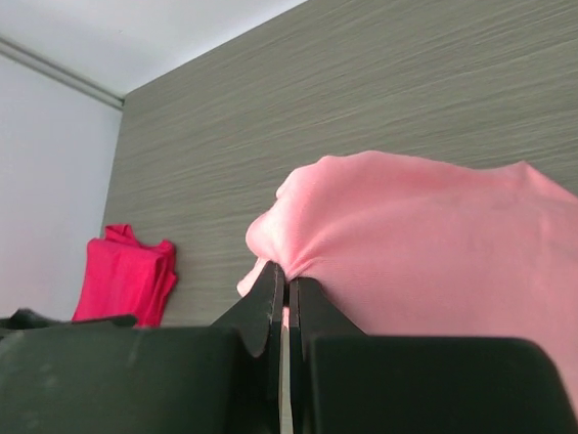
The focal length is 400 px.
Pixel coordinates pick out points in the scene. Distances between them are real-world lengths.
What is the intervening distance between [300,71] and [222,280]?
0.315 metres

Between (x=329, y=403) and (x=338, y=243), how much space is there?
0.110m

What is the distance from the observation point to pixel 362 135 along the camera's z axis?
0.474 m

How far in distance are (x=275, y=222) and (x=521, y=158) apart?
0.311 meters

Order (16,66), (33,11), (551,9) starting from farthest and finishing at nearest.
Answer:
1. (16,66)
2. (33,11)
3. (551,9)

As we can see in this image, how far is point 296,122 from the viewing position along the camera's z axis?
0.547 m

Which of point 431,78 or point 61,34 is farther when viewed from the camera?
point 61,34

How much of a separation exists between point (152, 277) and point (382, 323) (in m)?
0.537

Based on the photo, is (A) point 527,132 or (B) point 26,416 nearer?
(B) point 26,416

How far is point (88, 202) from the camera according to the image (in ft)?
2.826

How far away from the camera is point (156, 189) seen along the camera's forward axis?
0.724 metres

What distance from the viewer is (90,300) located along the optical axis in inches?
28.53

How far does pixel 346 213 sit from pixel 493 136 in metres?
0.296

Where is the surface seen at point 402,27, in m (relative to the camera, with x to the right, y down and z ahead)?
(0.136, -0.226, 0.475)

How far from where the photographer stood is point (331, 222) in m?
0.147

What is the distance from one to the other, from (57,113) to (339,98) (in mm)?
631

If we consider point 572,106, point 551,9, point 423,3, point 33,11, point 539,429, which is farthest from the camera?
point 33,11

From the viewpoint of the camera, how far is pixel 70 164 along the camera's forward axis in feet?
2.750

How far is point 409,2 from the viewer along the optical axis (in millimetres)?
477

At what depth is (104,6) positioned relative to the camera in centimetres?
65.8

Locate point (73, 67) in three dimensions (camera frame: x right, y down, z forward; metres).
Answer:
(-0.445, -0.309, 0.829)

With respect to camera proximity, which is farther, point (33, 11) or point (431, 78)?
point (33, 11)

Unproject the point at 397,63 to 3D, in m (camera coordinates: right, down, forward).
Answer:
(0.127, -0.179, 0.468)
